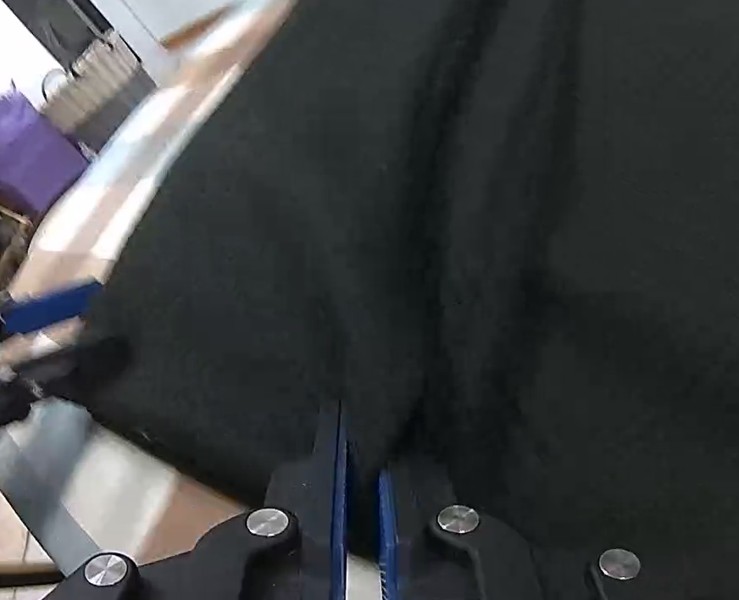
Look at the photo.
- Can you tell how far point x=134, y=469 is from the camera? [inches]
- 7.1 in or so.
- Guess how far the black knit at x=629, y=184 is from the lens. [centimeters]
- Roughly 14.3 cm from the viewpoint.
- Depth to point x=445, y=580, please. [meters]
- Somewhere near 0.072 m.
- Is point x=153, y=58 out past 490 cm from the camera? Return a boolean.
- False
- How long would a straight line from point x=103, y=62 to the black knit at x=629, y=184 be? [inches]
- Approximately 69.1 in.
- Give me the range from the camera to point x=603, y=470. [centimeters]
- I'd say 10.9 cm.
